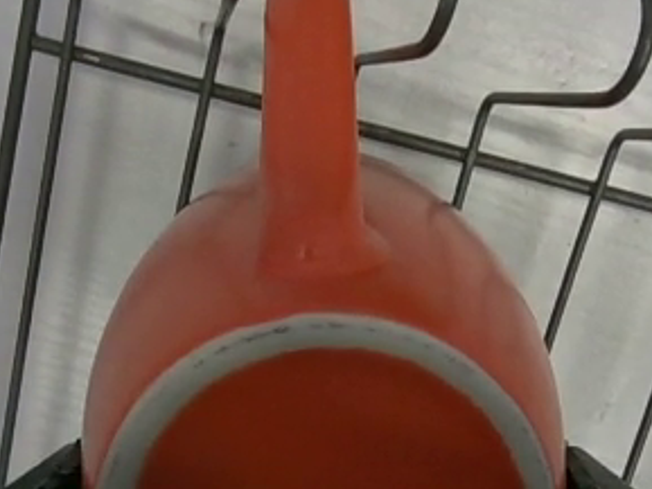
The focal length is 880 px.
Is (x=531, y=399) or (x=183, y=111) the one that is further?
(x=183, y=111)

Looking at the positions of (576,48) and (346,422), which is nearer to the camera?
(346,422)

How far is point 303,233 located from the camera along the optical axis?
111 mm

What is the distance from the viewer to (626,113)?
223 mm

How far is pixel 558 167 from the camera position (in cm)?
22.5

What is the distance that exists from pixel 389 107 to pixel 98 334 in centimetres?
9.5

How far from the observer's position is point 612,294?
0.228 metres

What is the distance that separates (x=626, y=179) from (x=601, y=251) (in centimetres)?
1.9

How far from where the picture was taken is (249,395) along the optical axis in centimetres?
10.3

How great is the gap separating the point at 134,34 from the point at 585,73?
0.111 metres

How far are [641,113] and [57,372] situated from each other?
0.164 metres

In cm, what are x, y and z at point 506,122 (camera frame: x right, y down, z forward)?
(4.5, -3.0, 22.4)

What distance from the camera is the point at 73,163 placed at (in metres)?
0.226

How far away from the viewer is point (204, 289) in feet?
0.365

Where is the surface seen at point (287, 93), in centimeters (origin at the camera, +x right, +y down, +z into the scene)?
(-0.5, -2.0, 12.3)

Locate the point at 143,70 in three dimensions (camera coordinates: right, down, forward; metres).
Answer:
(-0.044, -0.041, 0.221)

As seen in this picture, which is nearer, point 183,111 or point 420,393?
point 420,393

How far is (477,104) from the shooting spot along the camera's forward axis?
0.224 meters

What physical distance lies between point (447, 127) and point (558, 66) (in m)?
0.031

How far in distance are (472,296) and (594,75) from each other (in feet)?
0.414

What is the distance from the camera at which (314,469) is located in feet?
0.344
